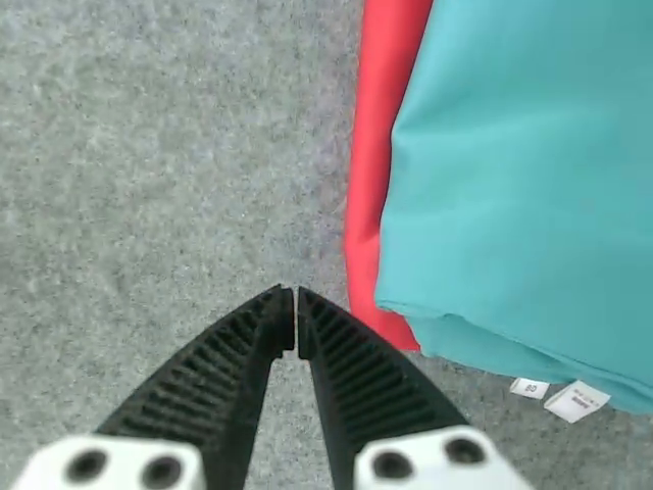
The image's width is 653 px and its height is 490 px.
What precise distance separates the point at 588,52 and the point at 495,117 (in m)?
0.031

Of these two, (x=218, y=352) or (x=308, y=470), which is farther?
(x=308, y=470)

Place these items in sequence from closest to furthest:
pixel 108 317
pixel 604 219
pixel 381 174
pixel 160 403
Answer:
pixel 160 403 < pixel 604 219 < pixel 381 174 < pixel 108 317

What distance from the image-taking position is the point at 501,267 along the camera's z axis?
0.138 metres

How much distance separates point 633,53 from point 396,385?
4.87 inches

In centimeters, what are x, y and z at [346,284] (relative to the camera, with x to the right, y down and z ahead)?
(1.0, 1.8, 19.0)

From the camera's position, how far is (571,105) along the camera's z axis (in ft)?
0.474

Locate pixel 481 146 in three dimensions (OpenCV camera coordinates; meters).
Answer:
(0.052, -0.030, 0.150)

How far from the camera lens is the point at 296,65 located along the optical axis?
0.560ft

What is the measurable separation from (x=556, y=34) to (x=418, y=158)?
0.177ft

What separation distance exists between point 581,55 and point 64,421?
0.802 feet

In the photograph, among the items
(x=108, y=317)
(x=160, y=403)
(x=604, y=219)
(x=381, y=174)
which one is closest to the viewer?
(x=160, y=403)

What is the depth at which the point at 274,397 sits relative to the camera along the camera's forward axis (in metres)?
0.202

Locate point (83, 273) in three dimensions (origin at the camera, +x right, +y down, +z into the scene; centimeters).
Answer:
(-9.7, 1.3, 19.0)

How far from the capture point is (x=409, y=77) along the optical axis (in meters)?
0.158

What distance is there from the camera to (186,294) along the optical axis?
0.630 ft

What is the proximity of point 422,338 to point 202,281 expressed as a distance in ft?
0.306

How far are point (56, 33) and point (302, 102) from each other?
0.093 metres

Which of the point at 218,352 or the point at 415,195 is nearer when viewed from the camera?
the point at 218,352

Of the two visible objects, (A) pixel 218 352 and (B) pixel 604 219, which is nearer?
(A) pixel 218 352

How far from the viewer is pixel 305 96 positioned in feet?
0.568

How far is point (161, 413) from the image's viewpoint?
0.283 feet

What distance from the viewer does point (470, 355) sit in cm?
14.8
